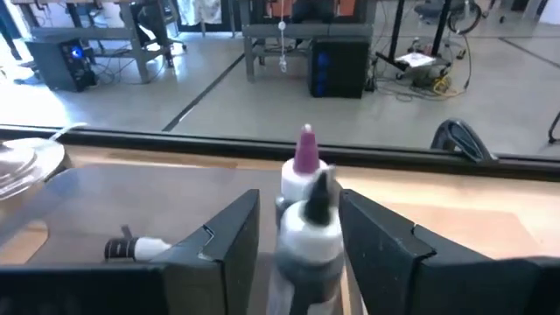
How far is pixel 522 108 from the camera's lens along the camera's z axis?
231.9 centimetres

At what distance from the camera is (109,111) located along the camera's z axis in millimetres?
2527

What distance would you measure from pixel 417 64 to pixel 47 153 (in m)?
3.15

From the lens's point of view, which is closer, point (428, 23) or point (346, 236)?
point (346, 236)

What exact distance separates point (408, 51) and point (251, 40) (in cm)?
176.0

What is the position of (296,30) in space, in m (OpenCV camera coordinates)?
(0.167, -1.200, 2.718)

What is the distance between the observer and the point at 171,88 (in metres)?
2.95

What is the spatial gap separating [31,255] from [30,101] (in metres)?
3.45

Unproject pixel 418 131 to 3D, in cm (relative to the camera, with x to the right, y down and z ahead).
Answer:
(103.6, -17.8, 210.2)

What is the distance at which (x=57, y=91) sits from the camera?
116.64 inches

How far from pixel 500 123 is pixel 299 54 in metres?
1.90

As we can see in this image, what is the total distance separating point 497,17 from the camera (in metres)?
4.65

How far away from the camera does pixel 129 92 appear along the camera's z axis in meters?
2.89

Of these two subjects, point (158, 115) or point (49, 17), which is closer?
point (158, 115)

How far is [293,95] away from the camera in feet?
8.90

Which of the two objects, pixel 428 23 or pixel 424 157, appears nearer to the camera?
pixel 424 157

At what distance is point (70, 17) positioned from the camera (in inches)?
115.67
